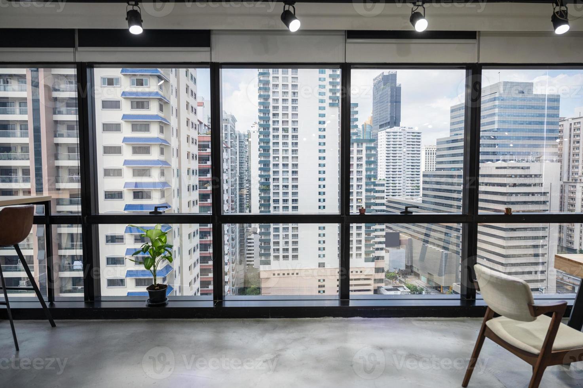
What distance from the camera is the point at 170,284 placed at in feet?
11.0

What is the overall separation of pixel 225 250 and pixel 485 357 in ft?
8.35

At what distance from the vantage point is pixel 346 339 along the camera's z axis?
270 cm

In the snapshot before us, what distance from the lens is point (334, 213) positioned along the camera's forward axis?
3.22m

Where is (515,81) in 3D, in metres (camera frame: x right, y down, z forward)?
(2.40, -1.20, 3.22)

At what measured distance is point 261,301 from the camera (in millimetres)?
3230

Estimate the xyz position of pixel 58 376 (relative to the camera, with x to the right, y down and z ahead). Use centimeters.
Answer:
(-172, 135, 222)

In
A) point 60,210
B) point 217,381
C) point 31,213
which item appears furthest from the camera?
point 60,210

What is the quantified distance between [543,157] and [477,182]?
31.5 inches

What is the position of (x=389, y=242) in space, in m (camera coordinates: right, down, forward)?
(1.08, 0.53, 3.31)

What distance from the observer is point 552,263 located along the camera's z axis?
3336mm

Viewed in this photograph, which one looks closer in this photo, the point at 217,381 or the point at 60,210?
the point at 217,381

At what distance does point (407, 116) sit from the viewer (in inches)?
127

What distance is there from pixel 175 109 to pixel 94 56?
3.08 ft

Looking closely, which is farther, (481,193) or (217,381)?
(481,193)

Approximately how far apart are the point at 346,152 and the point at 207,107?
1.55 m

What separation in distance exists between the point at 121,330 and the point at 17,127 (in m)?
2.40

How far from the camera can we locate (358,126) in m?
3.21

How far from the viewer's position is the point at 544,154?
3.26 meters

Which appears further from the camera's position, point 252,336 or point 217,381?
point 252,336

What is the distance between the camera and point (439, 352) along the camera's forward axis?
250 centimetres

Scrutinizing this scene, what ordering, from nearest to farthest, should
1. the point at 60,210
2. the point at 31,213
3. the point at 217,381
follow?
the point at 217,381 → the point at 31,213 → the point at 60,210

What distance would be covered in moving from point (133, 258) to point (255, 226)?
1410mm
